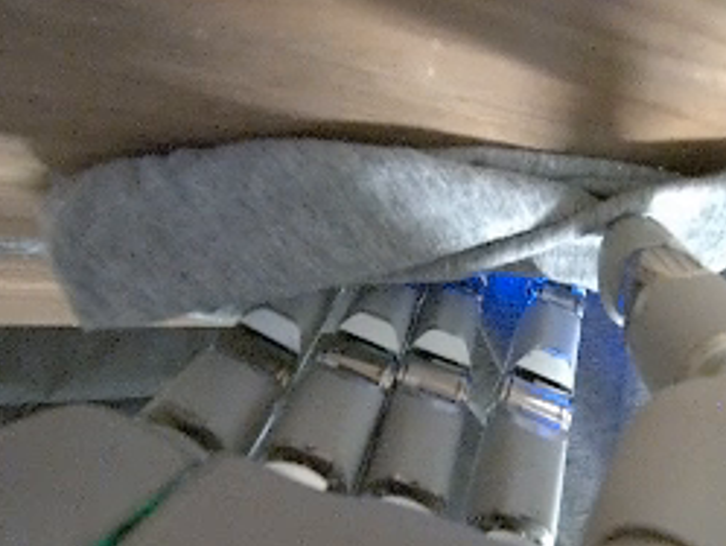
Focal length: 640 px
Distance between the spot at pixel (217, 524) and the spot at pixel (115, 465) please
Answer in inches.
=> 0.5 inches
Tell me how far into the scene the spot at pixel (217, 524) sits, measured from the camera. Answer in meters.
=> 0.065 meters
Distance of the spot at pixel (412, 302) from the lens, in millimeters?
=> 121 millimeters
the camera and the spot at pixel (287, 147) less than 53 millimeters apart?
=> No
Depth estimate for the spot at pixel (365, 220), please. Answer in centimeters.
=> 10.6 centimeters
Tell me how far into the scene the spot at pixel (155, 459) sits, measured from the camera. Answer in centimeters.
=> 7.3 centimeters
